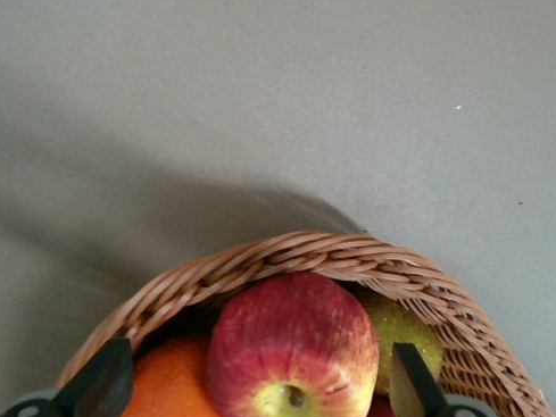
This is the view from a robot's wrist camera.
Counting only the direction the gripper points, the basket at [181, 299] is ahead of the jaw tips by 2.1 cm.
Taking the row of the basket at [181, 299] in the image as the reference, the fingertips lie below it.
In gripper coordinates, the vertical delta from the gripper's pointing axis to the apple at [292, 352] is 0.7 cm up.
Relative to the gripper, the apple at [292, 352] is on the right.
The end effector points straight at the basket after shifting 3.5 cm to the left and 2.0 cm up.
